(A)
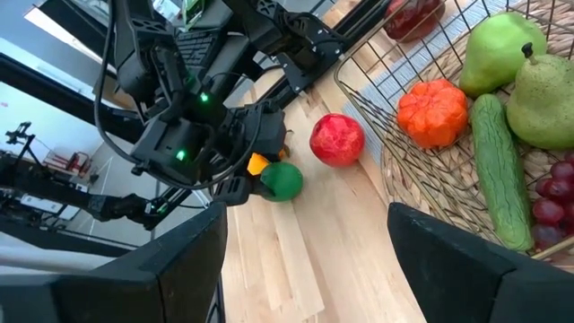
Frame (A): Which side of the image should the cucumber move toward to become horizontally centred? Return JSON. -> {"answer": "left"}
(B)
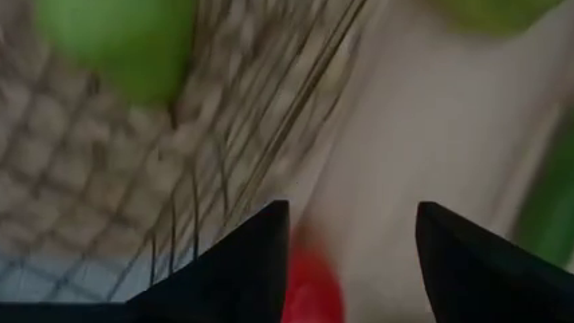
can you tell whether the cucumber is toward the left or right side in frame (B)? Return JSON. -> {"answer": "right"}
